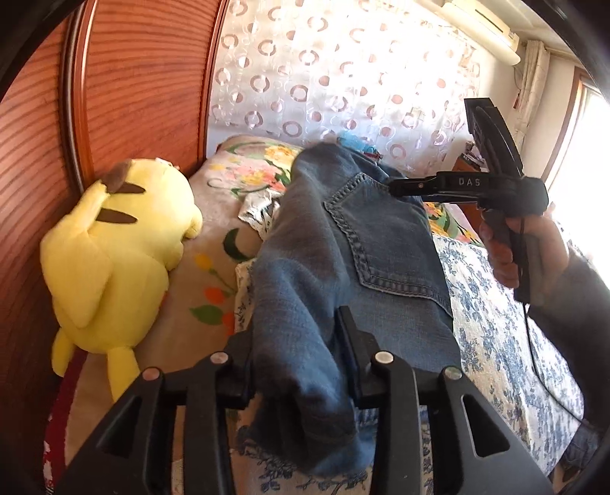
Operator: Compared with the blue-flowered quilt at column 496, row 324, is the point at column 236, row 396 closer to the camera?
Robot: Yes.
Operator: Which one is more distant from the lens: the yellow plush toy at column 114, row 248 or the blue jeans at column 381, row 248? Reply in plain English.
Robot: For the yellow plush toy at column 114, row 248 versus the blue jeans at column 381, row 248, the deeper object is the yellow plush toy.
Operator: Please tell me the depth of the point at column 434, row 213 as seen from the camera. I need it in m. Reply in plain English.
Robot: In camera coordinates, the point at column 434, row 213 has a depth of 1.114 m.
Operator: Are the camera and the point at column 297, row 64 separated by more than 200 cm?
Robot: No.
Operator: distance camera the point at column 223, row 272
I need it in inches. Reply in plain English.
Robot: The depth of the point at column 223, row 272 is 19.0 in.
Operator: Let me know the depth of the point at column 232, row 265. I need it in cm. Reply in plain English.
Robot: The point at column 232, row 265 is at a depth of 50.2 cm.
